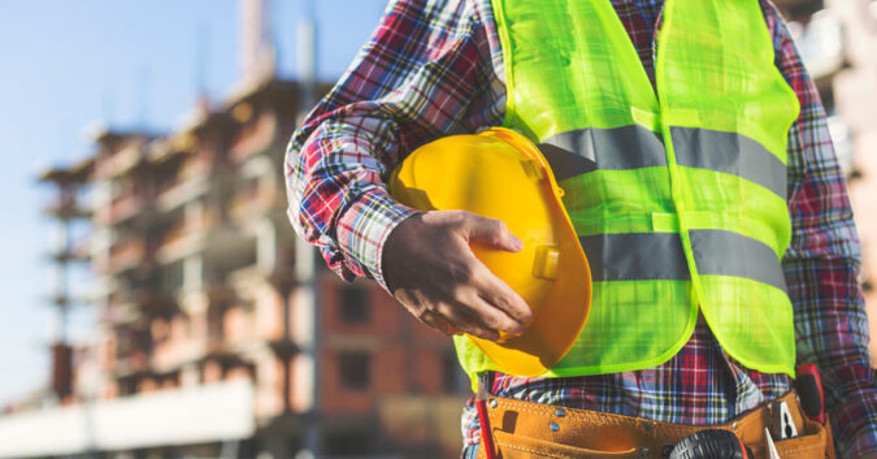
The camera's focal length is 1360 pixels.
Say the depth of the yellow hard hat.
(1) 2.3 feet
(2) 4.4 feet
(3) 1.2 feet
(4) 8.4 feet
2
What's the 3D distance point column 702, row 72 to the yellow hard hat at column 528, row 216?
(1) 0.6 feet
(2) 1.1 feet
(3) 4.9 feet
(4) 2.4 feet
2
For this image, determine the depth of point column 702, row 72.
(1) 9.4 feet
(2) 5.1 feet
2
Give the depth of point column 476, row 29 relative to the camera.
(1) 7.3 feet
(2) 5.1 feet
2
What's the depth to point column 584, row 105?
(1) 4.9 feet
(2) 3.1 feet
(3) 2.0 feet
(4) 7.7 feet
1
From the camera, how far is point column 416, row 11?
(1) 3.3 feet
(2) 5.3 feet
2
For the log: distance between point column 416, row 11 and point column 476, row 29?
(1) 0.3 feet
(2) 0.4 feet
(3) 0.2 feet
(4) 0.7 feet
1
